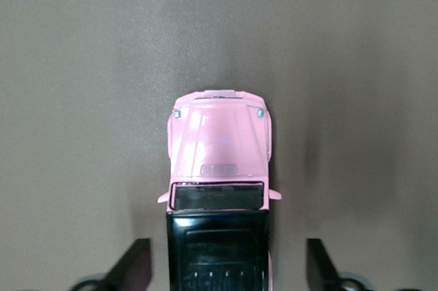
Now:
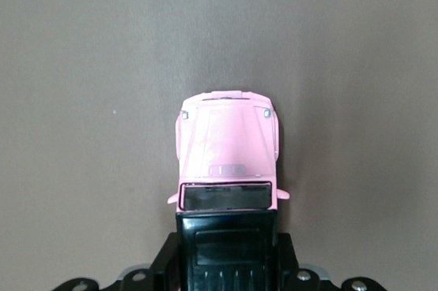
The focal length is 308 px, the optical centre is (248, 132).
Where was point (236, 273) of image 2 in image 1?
moved
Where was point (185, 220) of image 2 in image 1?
moved
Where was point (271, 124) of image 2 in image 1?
moved
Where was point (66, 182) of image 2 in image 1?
out of view
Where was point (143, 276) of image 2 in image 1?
on the gripper
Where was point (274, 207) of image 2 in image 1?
moved
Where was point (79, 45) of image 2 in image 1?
out of view
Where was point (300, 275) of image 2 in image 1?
on the gripper
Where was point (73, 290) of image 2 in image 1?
on the gripper
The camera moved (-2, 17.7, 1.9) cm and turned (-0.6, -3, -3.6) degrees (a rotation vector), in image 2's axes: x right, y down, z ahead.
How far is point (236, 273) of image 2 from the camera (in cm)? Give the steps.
Same point in image 1: it moved, so can't triangulate
Depth ≈ 13.0 cm
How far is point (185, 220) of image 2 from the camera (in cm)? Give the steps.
Same point in image 1: it moved, so can't triangulate
Depth ≈ 12.9 cm
